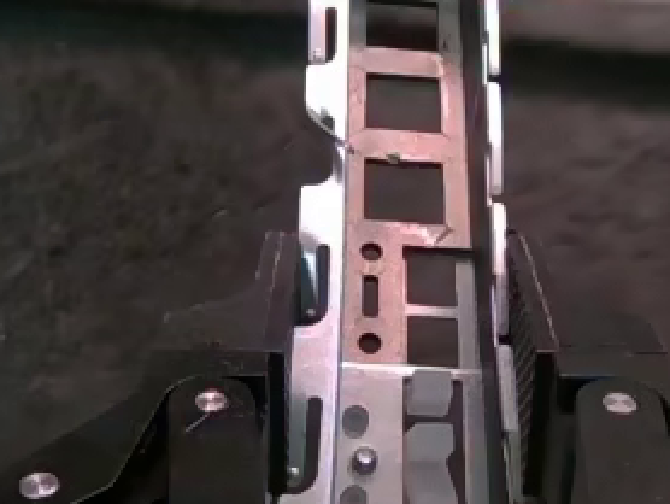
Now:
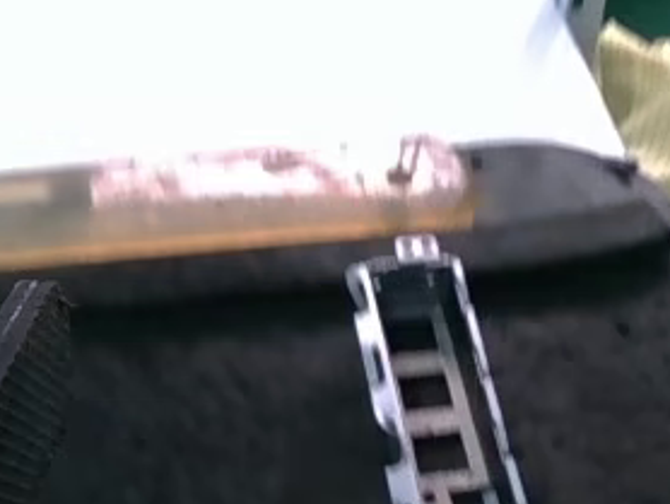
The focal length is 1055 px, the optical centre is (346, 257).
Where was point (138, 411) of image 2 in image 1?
[185, 129]
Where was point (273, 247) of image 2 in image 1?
out of view
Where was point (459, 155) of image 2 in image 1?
out of view
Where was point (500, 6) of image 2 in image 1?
out of view
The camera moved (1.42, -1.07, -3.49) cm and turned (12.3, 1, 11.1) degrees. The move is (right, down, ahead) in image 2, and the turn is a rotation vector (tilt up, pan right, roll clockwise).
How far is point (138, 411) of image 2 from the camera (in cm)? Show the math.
Same point in image 1: (185, 129)
Lens distortion: small
With the camera's turn undone = (185, 129) rotated by (-12.3, -1, -11.1) degrees = (166, 390)
Shift in x = 166 - 138 = 28 px
Pixels from centre = 166 - 346 = -180 px
Depth = (focal length · move right - pixels from centre · move ahead) / shift = (1055 · 1.42 - (-180) · (-3.49)) / 28 = (1498.1 - 628.2) / 28 = 869.9 / 28 = 31.1 cm
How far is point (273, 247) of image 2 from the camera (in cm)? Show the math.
Same point in image 1: out of view, so can't triangulate
Depth ≈ 34.7 cm
